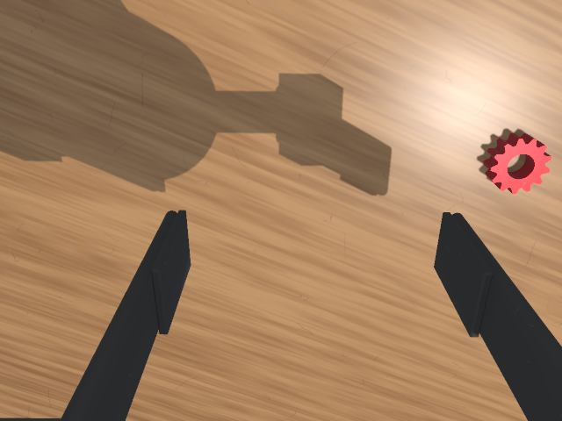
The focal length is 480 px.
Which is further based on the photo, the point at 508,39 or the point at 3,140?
the point at 3,140

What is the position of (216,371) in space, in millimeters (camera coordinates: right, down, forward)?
(-33, 83, 246)

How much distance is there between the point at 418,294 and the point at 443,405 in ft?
0.241

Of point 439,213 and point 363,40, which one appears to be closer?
point 363,40

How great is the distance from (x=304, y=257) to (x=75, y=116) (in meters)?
0.112

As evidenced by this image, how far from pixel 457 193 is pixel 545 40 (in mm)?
65

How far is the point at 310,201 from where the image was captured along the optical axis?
204 mm

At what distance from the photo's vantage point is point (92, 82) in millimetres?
185

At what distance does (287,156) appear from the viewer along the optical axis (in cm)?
19.6

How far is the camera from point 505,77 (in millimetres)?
181

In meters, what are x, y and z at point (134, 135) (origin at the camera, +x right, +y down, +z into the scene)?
(-0.059, -0.030, 0.194)

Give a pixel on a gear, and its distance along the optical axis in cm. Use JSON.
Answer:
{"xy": [528, 168], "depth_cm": 19.1}

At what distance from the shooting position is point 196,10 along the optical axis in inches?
6.83

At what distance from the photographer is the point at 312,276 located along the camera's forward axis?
0.220 metres

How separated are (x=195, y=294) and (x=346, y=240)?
7.5cm

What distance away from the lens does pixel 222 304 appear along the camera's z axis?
228 millimetres

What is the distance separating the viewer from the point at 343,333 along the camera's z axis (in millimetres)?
233
